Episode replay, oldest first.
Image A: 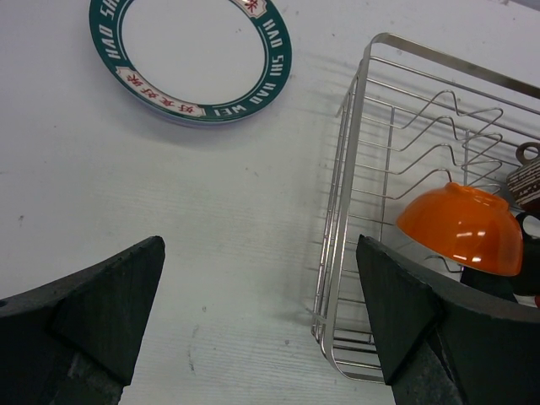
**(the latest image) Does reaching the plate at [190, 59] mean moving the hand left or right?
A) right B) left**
B) left

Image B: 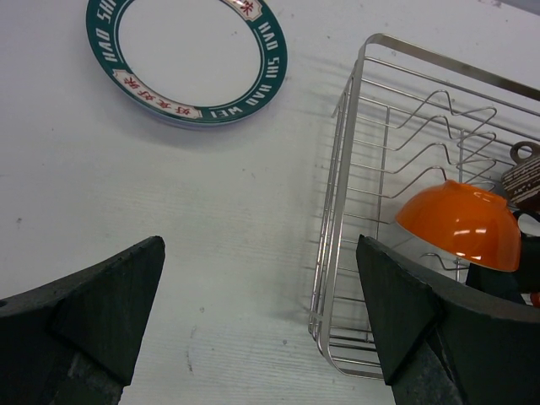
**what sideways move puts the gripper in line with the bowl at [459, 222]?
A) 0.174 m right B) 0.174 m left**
A) 0.174 m right

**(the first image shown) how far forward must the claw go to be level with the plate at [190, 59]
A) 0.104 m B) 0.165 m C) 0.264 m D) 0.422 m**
C) 0.264 m

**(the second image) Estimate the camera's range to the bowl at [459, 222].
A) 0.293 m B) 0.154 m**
A) 0.293 m

